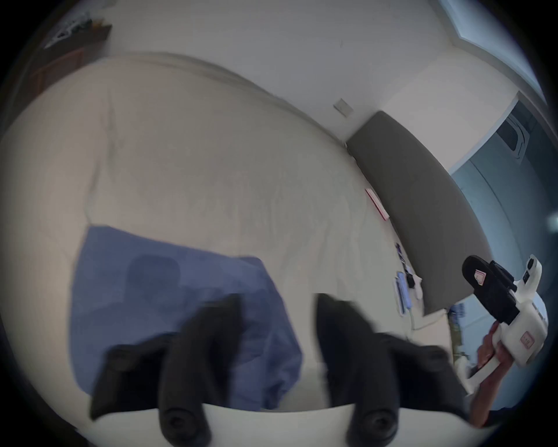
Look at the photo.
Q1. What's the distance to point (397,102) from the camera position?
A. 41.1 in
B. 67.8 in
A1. A

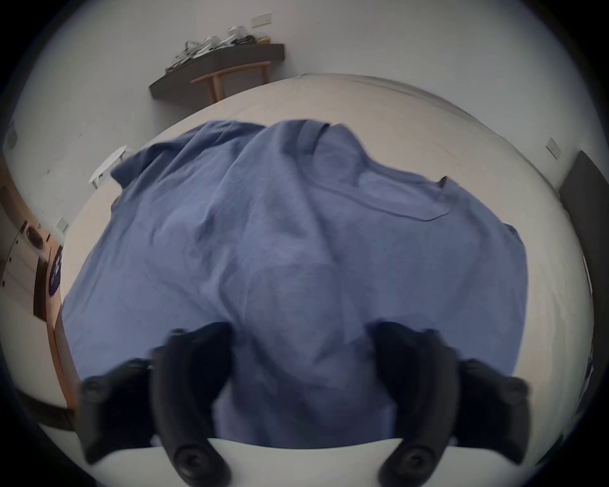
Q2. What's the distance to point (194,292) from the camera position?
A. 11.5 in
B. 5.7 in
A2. B

